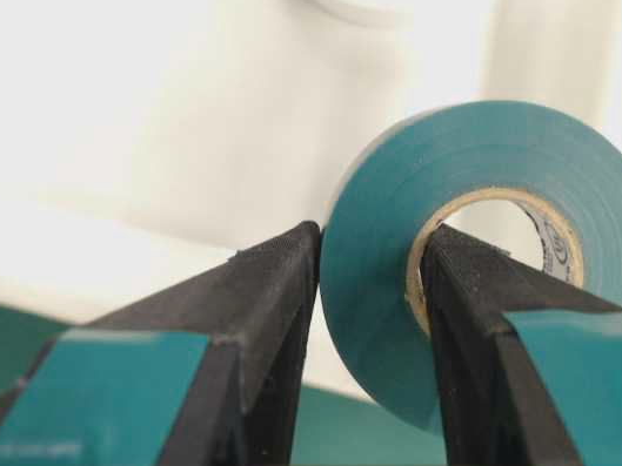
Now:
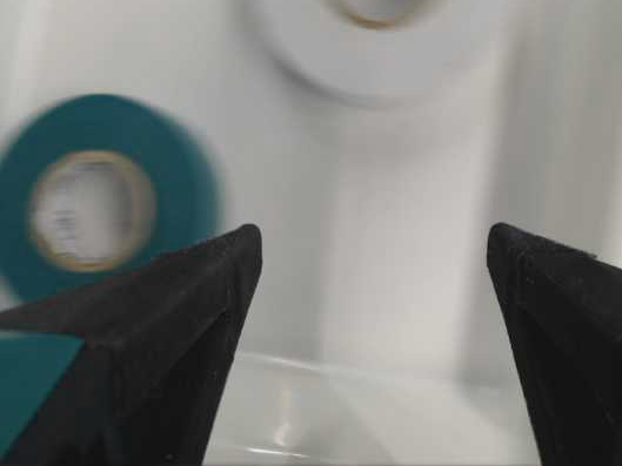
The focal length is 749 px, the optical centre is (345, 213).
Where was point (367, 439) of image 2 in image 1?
hidden
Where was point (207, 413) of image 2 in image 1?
on the gripper
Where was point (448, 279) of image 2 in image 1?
hidden
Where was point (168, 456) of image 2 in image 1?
on the gripper
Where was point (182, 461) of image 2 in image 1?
on the gripper
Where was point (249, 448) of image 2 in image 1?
hidden
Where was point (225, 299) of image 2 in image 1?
on the gripper
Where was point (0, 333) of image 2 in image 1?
on the gripper
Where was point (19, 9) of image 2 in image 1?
out of view
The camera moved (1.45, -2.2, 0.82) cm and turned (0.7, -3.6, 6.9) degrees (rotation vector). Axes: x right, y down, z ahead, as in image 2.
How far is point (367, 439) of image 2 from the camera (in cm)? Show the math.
Match in image 1: hidden, so can't triangulate
Depth ≈ 22.4 cm
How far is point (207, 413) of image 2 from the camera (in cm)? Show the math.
Match in image 1: it moves with the camera, so can't triangulate
Depth ≈ 13.4 cm
